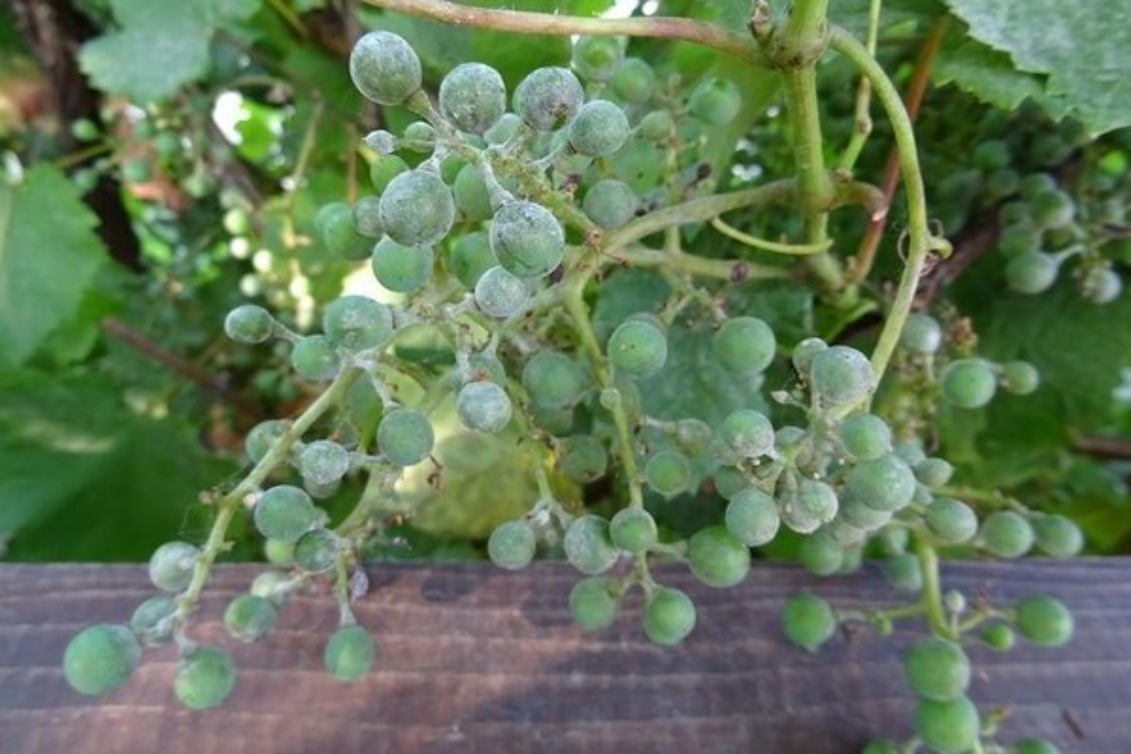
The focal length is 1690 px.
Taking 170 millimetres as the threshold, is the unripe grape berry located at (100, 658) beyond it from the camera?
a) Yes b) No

a) Yes

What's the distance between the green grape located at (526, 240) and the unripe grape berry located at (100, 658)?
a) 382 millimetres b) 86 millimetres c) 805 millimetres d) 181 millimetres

b) 86 millimetres

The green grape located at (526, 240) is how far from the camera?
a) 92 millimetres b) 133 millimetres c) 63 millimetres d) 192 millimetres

d) 192 millimetres

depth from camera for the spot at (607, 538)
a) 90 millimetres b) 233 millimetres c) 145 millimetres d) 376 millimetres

b) 233 millimetres

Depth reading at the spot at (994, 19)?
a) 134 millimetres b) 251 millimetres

b) 251 millimetres

